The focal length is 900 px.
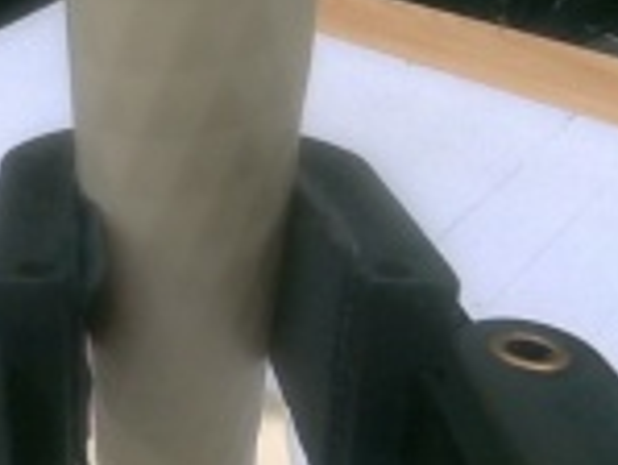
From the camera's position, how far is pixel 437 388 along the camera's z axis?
0.258 feet

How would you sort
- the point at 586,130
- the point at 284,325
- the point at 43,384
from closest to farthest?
the point at 43,384, the point at 284,325, the point at 586,130

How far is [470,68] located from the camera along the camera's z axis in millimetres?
480

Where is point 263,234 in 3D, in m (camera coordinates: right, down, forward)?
(-0.005, 0.000, 0.092)

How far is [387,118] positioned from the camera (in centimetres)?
40.7

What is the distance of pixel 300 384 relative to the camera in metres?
0.093

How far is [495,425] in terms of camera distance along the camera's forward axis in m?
0.068

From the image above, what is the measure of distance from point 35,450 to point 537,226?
29.1 centimetres

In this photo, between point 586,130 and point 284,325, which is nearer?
point 284,325

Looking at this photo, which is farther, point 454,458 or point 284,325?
point 284,325

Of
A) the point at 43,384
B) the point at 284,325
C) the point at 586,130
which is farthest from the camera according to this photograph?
the point at 586,130

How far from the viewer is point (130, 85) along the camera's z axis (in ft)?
0.258

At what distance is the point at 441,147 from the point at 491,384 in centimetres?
32.2

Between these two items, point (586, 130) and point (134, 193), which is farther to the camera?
point (586, 130)

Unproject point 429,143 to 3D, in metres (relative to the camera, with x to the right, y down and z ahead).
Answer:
(0.047, -0.037, 0.392)

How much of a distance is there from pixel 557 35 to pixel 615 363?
1.678 m

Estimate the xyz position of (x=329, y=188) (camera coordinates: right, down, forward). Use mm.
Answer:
(2, -4, 93)

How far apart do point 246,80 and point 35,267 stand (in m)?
0.025

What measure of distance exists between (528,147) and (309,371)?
0.316 m

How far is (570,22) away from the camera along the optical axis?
6.194ft

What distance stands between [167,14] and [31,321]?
1.11 inches

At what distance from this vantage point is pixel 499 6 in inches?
66.50

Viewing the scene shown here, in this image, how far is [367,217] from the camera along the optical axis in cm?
8.8
